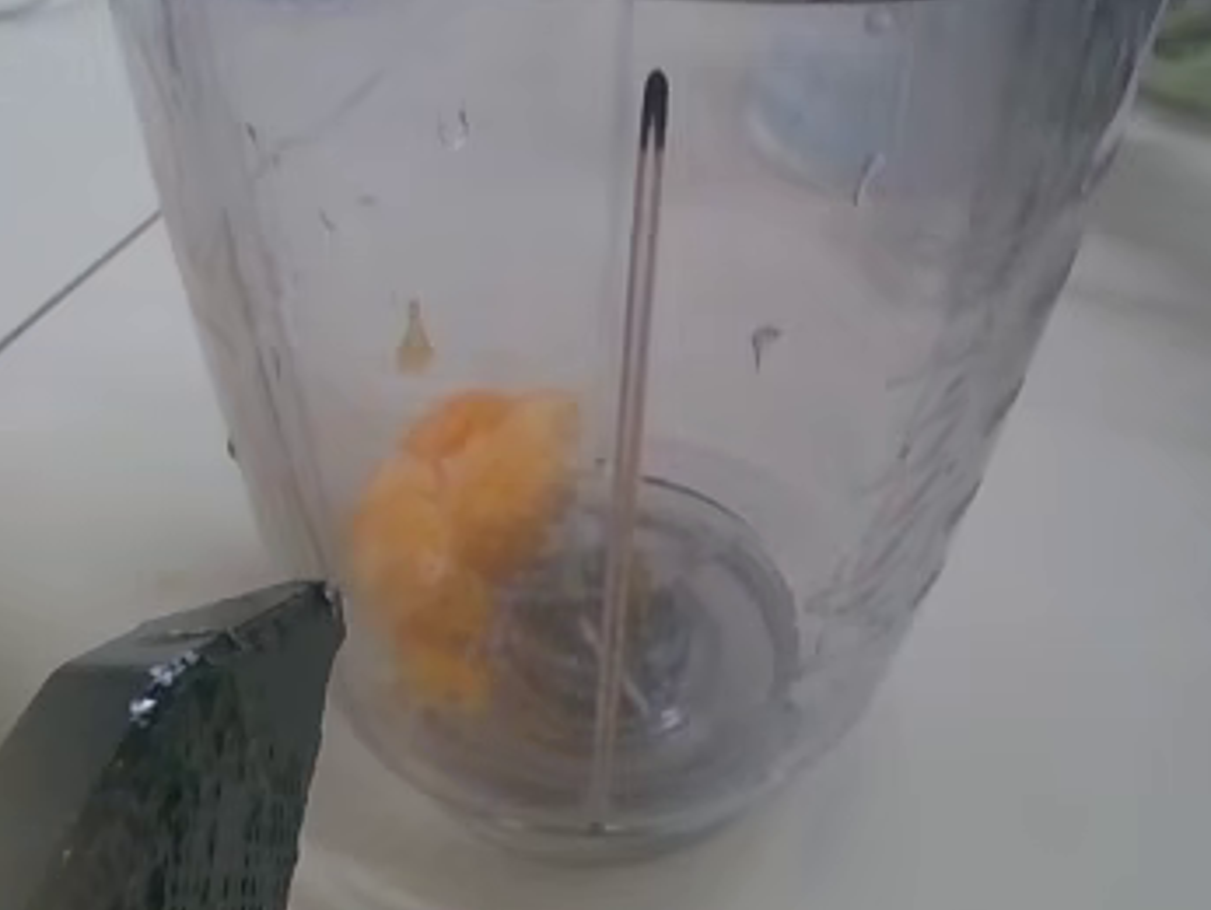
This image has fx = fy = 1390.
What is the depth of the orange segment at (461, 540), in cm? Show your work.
Physical size ≈ 2.3 cm
Endpoints: (363, 500), (531, 569)
Apparent size = √((531 - 363)² + (569 - 500)²) = 182 px
Distance from the camera = focal length · physical size / apparent size = 1390 · 2.3 / 182 = 17.6 cm
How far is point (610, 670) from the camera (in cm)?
18.7
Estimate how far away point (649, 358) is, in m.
0.144
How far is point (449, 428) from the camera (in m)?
0.157
